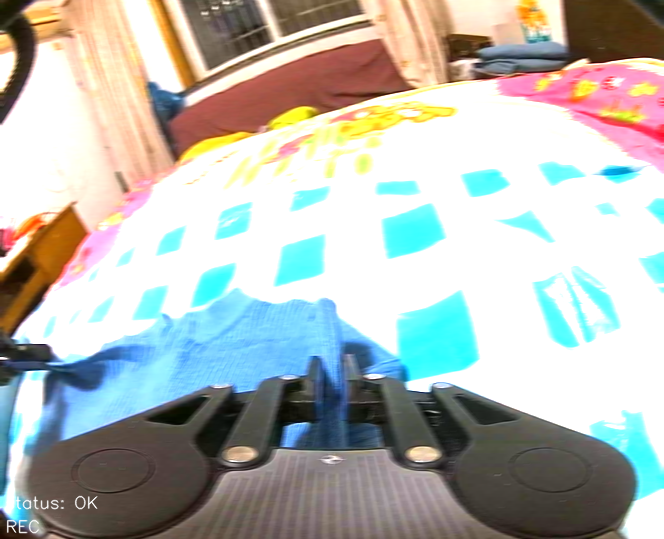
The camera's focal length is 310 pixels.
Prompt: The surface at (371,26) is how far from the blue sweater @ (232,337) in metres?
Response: about 2.094 m

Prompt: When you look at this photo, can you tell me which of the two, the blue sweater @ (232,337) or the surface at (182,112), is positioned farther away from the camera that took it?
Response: the surface at (182,112)

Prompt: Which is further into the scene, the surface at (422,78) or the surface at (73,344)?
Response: the surface at (422,78)

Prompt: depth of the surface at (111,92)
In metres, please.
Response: about 1.567 m

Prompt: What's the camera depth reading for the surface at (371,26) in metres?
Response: about 1.533 m

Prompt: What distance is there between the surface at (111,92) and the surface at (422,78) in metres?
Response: about 2.108 m

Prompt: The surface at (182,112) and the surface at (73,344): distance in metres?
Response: about 2.125 m

